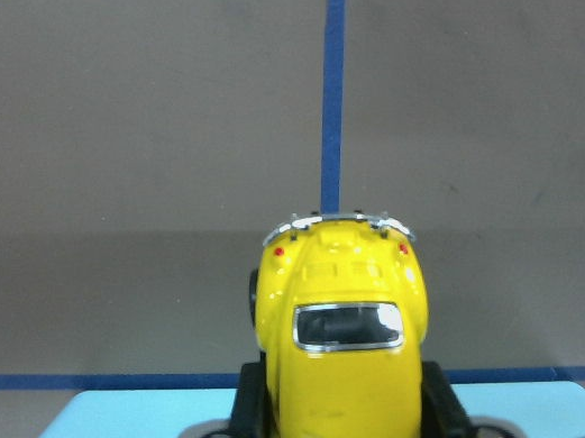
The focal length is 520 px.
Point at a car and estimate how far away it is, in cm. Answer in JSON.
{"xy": [339, 306], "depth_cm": 12.6}
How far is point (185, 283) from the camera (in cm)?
28.9
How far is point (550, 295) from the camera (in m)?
0.30
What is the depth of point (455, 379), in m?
0.31
